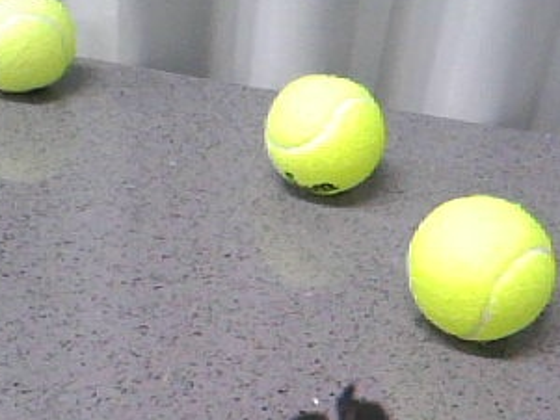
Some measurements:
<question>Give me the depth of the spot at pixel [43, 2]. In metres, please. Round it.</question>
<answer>Roughly 0.57m</answer>
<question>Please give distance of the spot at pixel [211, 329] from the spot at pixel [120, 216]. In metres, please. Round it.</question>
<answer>Roughly 0.10m</answer>
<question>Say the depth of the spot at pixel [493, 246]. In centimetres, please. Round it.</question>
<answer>Roughly 39cm</answer>
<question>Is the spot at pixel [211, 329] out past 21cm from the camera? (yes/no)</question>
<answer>Yes</answer>
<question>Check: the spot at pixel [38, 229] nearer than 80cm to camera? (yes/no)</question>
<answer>Yes</answer>
